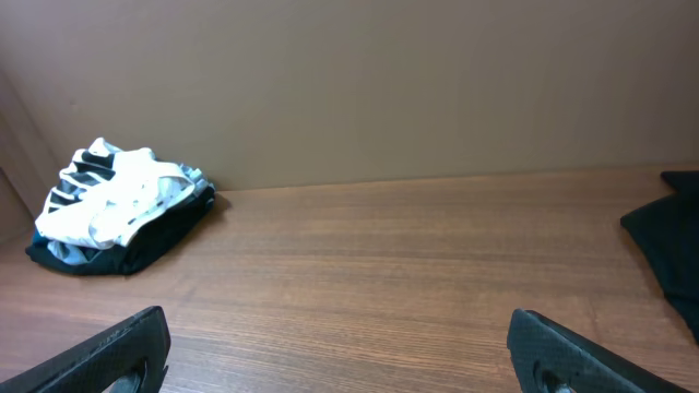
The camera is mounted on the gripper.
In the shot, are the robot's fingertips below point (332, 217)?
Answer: yes
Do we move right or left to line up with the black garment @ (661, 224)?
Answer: right
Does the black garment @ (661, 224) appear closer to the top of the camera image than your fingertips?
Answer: yes
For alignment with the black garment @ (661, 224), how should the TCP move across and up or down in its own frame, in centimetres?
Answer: right 33.9 cm and down 11.4 cm
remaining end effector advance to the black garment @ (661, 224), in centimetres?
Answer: 26.3 cm
